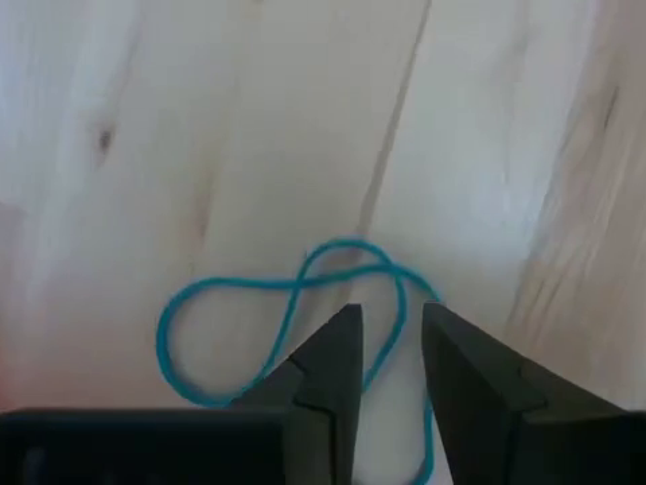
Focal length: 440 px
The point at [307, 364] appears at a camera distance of 2.8 in.
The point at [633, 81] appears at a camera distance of 4.4 in.
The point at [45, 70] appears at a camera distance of 5.0 in.
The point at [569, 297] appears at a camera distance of 4.6 in.
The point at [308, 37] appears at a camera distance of 4.7 in.
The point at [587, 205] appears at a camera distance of 4.5 in.
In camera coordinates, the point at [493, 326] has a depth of 4.7 in.
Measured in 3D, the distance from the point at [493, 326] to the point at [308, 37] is 3.7 in.
